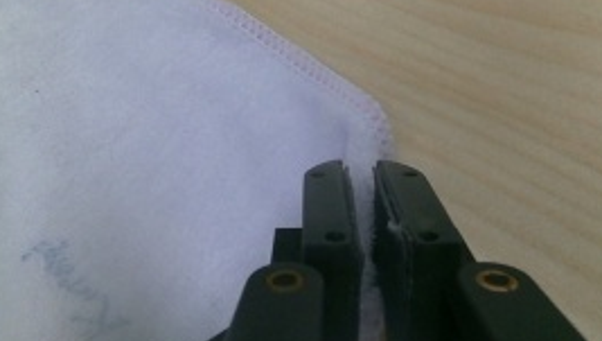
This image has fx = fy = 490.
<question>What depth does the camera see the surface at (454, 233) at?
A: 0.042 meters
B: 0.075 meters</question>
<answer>B</answer>
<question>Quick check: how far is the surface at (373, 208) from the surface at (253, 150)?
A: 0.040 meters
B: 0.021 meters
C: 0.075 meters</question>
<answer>A</answer>
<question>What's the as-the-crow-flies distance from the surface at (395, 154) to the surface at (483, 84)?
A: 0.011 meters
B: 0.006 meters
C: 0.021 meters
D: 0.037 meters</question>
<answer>D</answer>
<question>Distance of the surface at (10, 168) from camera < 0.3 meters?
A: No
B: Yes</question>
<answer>B</answer>
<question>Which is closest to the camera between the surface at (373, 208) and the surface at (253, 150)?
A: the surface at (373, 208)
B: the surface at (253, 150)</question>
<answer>A</answer>
